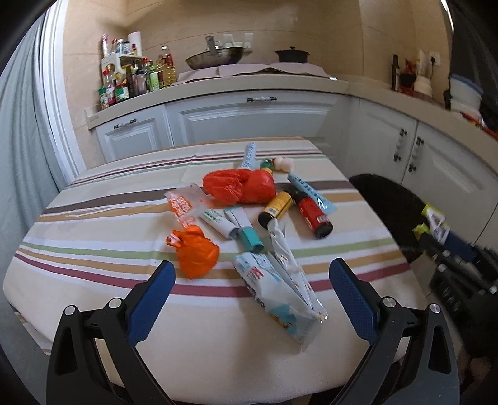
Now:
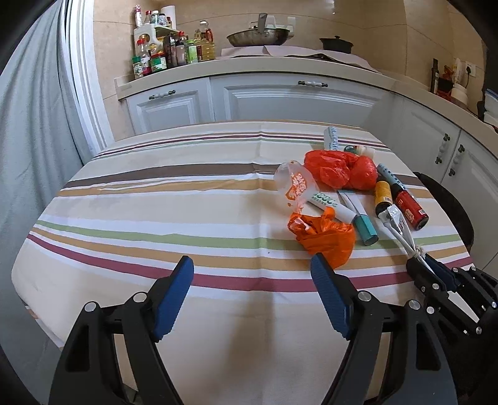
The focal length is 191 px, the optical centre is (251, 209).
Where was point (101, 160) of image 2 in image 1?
[70, 190]
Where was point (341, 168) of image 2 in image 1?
[235, 185]
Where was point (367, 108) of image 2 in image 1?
[321, 115]
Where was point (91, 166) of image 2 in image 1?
[62, 195]
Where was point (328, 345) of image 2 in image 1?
[181, 339]
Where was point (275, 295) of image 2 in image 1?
hidden
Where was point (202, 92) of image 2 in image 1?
[159, 118]
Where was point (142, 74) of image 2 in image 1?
[107, 104]
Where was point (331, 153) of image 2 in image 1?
[226, 172]
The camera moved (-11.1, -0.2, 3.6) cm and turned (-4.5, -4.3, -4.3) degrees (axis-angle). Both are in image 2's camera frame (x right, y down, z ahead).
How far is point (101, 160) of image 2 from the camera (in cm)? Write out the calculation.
Same point in image 1: (70, 190)
Lens distortion: too large to triangulate
Depth by eye ≈ 36.5 cm
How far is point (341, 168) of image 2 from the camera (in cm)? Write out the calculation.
Same point in image 1: (235, 185)
Lens distortion: too large to triangulate
Depth by eye ≈ 21.2 cm
